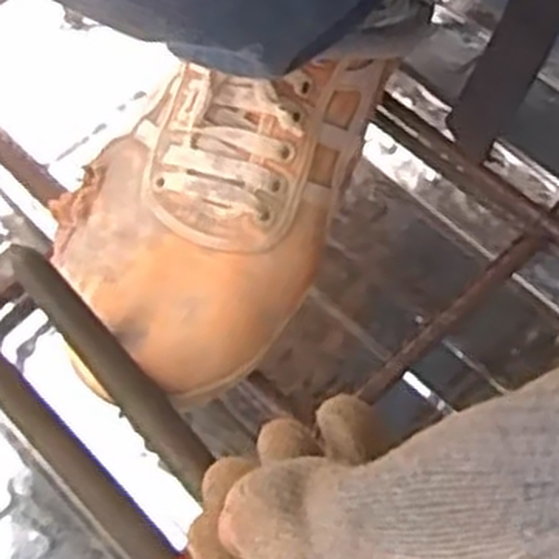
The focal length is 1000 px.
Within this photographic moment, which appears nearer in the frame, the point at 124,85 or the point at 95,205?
the point at 95,205

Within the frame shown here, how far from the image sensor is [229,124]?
0.392 meters

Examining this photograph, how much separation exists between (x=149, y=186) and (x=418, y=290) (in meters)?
0.180

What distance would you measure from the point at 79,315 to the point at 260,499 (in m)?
0.104

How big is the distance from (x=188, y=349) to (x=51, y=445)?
0.060 meters

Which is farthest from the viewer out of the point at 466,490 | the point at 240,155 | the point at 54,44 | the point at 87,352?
the point at 54,44

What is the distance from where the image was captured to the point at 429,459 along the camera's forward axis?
0.282 meters

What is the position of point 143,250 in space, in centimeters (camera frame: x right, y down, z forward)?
(-5.2, -1.1, 38.5)

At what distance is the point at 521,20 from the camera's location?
311 millimetres

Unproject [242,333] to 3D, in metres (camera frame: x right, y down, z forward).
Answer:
(-0.014, 0.020, 0.377)

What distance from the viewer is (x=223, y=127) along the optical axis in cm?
39.3

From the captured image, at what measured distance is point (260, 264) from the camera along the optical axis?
381 mm

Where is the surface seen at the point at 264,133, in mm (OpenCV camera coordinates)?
(-6, -56, 386)

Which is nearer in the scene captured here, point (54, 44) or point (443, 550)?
point (443, 550)

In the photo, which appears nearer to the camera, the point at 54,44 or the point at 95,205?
the point at 95,205

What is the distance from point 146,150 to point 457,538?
21.6 centimetres

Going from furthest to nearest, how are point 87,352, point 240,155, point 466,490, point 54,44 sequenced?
1. point 54,44
2. point 240,155
3. point 87,352
4. point 466,490

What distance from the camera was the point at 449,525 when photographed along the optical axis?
275 millimetres

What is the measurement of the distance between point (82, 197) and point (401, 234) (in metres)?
0.196

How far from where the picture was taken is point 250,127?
1.271ft

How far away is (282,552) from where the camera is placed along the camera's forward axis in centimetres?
28.9

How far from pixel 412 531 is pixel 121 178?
0.660 feet

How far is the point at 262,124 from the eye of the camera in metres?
0.387
